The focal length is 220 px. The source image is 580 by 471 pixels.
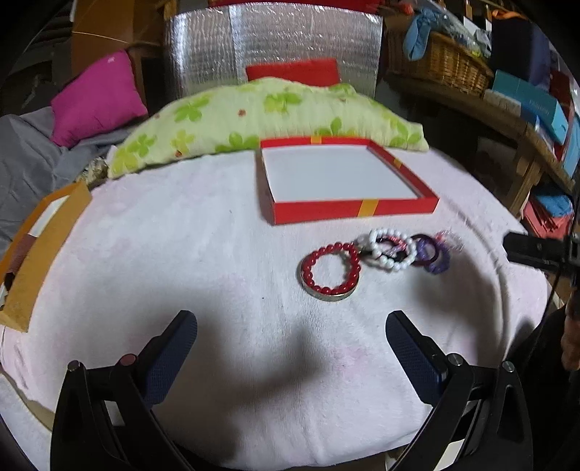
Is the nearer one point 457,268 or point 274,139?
point 457,268

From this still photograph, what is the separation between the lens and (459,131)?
71.9 cm

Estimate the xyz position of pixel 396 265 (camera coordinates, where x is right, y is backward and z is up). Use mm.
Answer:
(119, -226, -18)

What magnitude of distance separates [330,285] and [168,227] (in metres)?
0.231

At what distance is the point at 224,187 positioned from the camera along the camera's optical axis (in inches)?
13.96

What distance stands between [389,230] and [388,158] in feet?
0.814

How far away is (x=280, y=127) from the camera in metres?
0.457

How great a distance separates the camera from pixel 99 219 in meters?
0.306

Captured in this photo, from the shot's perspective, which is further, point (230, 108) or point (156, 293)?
point (230, 108)

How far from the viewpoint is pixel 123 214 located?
309 mm

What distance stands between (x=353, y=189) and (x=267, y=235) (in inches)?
6.62

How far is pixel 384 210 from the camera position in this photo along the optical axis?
29.2 cm

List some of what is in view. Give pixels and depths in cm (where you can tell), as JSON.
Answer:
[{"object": "orange-brown box", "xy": [40, 246]}, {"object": "pale pink cloth", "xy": [181, 246], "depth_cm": 25.8}, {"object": "red bead bracelet", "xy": [330, 268]}, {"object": "shallow red box", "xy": [348, 212], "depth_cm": 28.5}, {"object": "green flowered pillow", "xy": [254, 112], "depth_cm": 44.2}, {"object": "magenta cushion", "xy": [96, 96]}]

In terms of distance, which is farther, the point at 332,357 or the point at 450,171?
the point at 450,171

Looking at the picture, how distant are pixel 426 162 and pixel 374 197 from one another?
12.91 inches

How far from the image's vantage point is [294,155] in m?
0.434

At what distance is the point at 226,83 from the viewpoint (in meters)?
0.811

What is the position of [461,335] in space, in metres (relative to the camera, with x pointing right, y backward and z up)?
(0.187, -0.175, -0.094)
